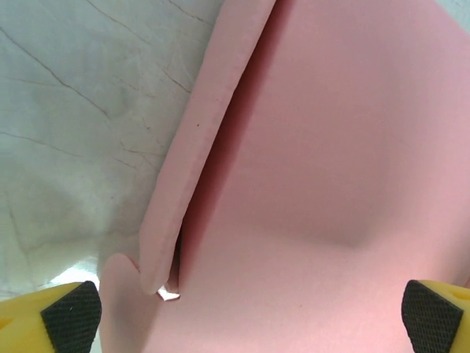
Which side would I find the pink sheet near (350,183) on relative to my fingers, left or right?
right
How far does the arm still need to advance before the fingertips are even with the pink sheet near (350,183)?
3.0 cm.
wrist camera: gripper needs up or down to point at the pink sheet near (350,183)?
Up from the camera's view.
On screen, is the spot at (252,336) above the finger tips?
No.
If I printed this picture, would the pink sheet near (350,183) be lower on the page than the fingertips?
No.
